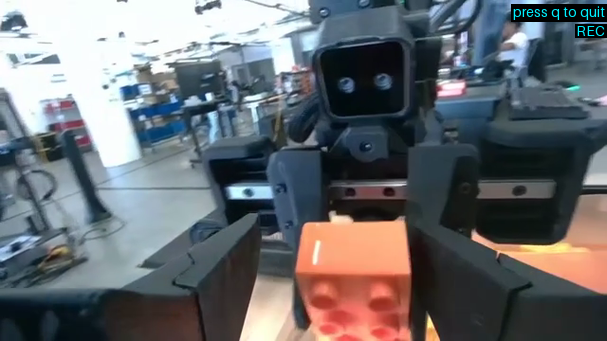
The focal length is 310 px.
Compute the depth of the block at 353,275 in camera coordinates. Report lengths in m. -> Roughly 0.08 m.
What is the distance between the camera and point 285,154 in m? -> The camera is 0.15 m from point 285,154.
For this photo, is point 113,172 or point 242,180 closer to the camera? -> Should be point 242,180.
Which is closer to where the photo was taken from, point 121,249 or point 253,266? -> Point 253,266 is closer to the camera.
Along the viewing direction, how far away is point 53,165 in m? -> 4.04 m or so.
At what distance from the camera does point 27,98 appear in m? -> 4.38 m from the camera.
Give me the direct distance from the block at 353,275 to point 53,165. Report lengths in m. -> Straight line: 5.20 m.
